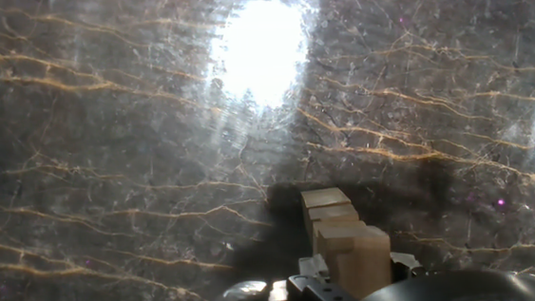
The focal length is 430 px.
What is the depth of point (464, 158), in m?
0.340
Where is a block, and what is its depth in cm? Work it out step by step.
Location: (353, 248)
Endpoints: (326, 263), (390, 263)
Apparent size = 390 - 326 = 64 px
Real size ≈ 2.8 cm
Depth = focal length × real size / apparent size = 430 × 2.8 / 64 = 18.8 cm
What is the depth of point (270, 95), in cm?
33.0
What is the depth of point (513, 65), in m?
0.333
